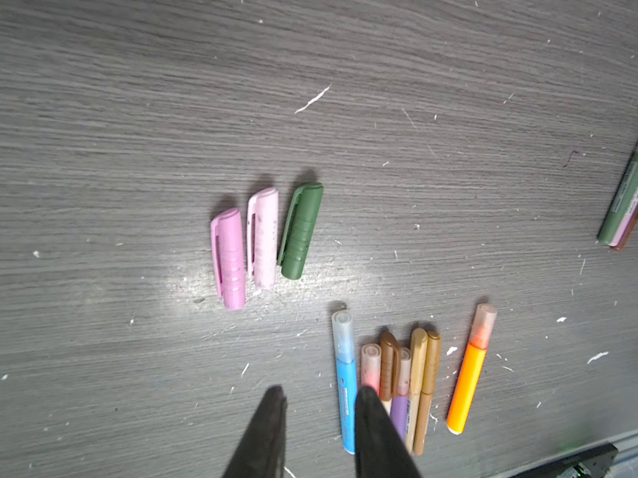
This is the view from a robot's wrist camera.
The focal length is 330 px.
sideways offset the pink cap at <225, 225> vs gripper

Left by 49 millimeters

As the gripper's camera sees it, which way, up or down, to aim at the dark green cap at <307, 197>?

Up

Is the dark green cap at <307, 197> left or right of the gripper, and by how much?

Left by 4 millimeters

How far is the pink cap at <225, 225> from me, looking through this camera?

183 millimeters

Moving forward 160 millimeters along where it's aimed, does the hand stay short of the dark green cap at <307, 197>? Write 1 for yes and 0 for no.

0

